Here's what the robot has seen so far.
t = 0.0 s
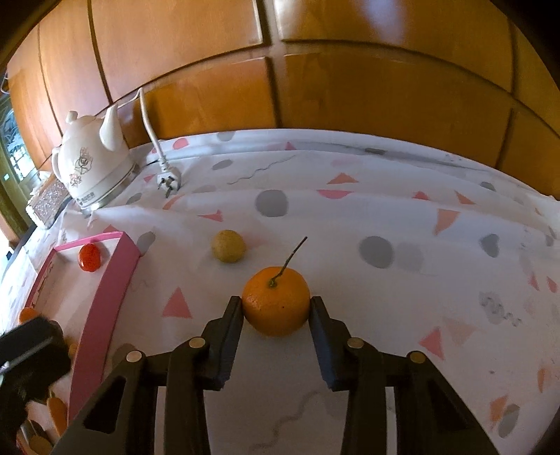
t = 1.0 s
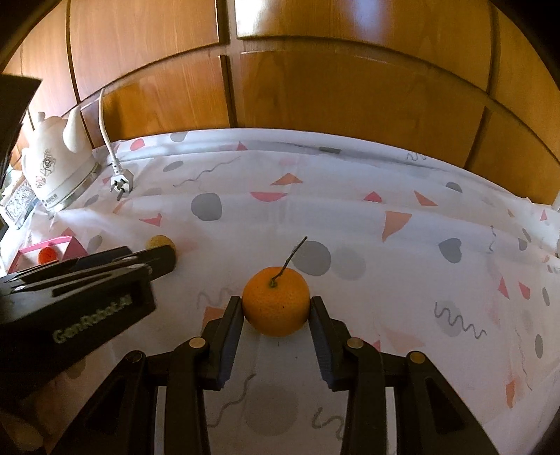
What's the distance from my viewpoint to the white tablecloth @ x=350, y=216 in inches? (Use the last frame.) From the lens, the white tablecloth @ x=350, y=216 is about 6.5 inches away.
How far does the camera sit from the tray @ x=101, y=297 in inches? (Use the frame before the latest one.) The depth of the tray @ x=101, y=297 is 4.9 inches.
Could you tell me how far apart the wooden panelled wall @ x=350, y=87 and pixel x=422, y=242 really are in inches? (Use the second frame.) Between the wooden panelled wall @ x=350, y=87 and pixel x=422, y=242, the distance is 8.2 inches.
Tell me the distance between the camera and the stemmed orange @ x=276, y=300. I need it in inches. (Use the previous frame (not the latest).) The stemmed orange @ x=276, y=300 lies at roughly 4.0 inches from the camera.
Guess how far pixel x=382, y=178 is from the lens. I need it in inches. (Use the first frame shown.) The estimated depth of pixel x=382, y=178 from the camera is 8.5 inches.
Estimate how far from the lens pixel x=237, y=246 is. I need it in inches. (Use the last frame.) From the lens, pixel x=237, y=246 is about 6.6 inches away.
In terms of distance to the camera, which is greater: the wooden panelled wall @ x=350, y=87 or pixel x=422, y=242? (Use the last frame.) As for the wooden panelled wall @ x=350, y=87 and pixel x=422, y=242, the farther away is the wooden panelled wall @ x=350, y=87.
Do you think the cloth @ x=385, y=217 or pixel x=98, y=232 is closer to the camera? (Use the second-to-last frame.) Comparing the cloth @ x=385, y=217 and pixel x=98, y=232, the smaller distance from the camera belongs to the cloth @ x=385, y=217.
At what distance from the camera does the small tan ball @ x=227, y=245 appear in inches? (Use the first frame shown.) The estimated depth of the small tan ball @ x=227, y=245 from the camera is 6.2 inches.
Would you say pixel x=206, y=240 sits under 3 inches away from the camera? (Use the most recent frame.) no
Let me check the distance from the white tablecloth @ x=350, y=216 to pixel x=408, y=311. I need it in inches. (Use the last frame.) Straight-line distance, the white tablecloth @ x=350, y=216 to pixel x=408, y=311: 3.4 inches.
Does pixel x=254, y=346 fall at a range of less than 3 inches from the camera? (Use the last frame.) no
